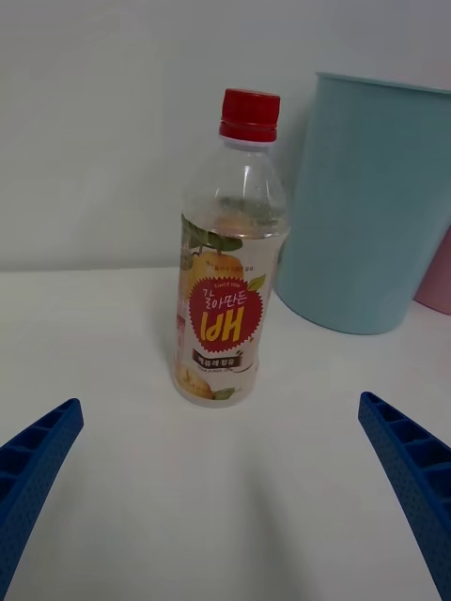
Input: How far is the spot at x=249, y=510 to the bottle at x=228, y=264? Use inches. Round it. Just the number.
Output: 6
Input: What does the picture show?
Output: A plastic drink bottle with a red cap stands on a white surface beside a light blue container, between two blue gripper fingers.
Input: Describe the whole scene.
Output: A clear plastic bottle with a red cap and a fruit-patterned label stands on a white surface in front of a pale wall. To its right is a light blue container, with part of a pink object behind it at the edge. Two dark blue gripper fingers reach in from the lower left and right.
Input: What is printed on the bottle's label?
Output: The label has pictures of yellowish fruit with green leaves and a red badge with Korean lettering.
